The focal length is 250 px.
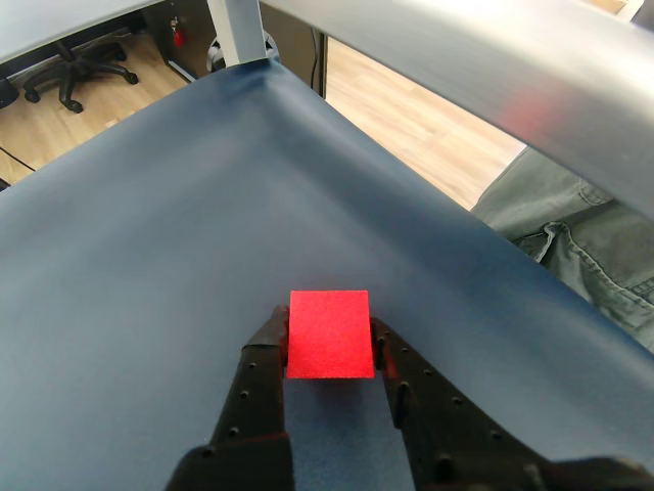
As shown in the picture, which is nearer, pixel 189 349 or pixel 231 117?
pixel 189 349

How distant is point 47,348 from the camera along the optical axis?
5.29 inches

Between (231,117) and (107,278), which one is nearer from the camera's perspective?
(107,278)

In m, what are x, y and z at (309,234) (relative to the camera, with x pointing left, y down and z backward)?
(0.007, -0.007, -0.164)

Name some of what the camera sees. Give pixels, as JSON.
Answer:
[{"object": "red cube", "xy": [329, 333]}]

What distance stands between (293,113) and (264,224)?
107mm

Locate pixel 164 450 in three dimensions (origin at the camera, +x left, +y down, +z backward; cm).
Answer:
(7.4, 9.7, -11.8)

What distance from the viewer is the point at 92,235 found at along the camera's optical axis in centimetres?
16.1

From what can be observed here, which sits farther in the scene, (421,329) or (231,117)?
(231,117)

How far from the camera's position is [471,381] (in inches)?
5.17

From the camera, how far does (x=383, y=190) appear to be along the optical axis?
180 millimetres

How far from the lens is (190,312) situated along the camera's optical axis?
0.143 metres

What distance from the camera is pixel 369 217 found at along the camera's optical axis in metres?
0.170

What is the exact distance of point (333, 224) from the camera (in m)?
0.168

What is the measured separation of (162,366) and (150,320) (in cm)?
2.6

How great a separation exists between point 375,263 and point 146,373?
0.139 metres

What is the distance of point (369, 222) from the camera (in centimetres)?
16.9

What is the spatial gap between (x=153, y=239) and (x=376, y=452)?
0.568ft
